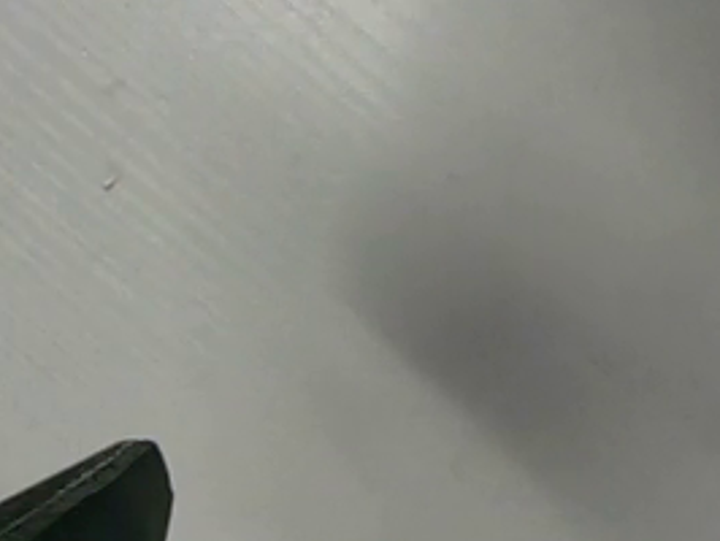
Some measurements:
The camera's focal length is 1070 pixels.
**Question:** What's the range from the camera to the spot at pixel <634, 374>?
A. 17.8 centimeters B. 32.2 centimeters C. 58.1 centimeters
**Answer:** A

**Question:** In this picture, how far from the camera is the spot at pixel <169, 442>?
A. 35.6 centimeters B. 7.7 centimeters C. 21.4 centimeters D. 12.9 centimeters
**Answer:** C

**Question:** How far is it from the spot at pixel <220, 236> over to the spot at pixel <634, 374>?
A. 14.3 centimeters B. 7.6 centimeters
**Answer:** B

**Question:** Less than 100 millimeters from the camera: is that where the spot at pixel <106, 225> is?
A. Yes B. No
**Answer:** B

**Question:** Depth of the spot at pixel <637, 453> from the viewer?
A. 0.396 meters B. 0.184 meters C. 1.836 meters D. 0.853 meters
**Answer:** B

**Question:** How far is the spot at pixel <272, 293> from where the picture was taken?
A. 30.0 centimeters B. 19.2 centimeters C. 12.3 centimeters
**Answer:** B

